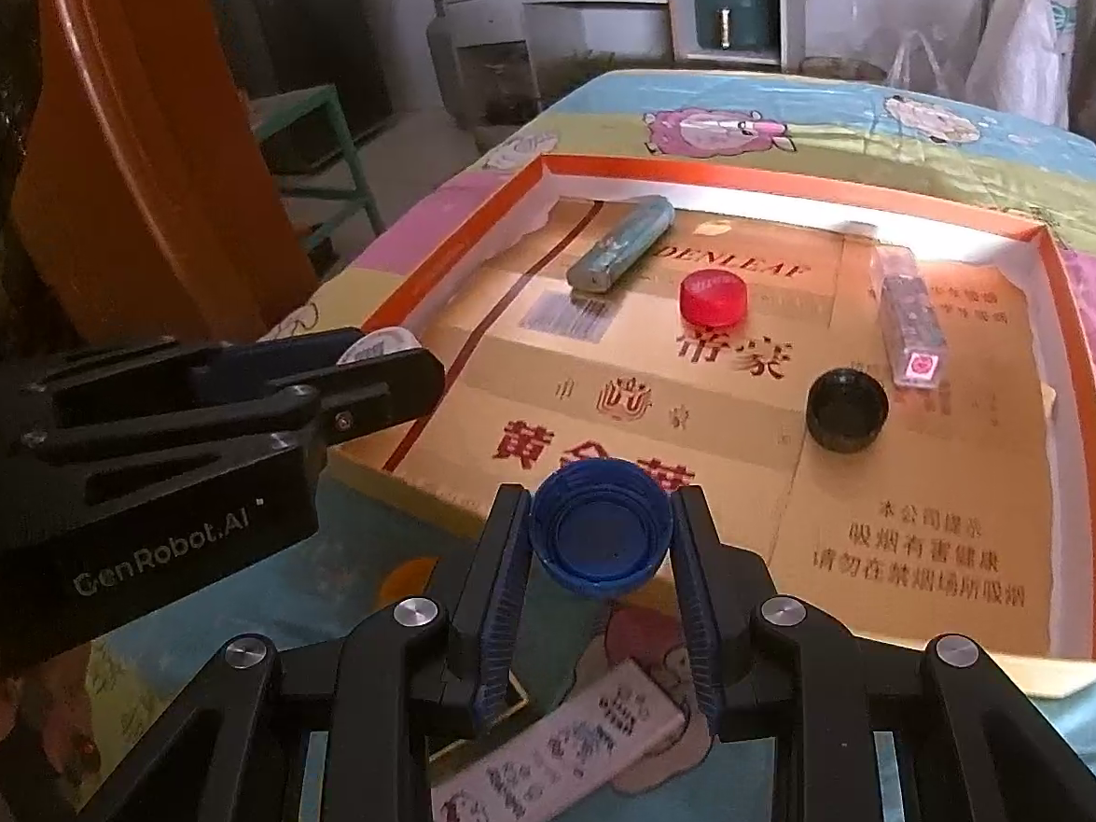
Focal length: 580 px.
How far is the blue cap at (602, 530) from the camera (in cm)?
12.4
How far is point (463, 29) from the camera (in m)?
1.755
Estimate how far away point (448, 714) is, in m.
0.061
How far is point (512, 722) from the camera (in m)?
0.140
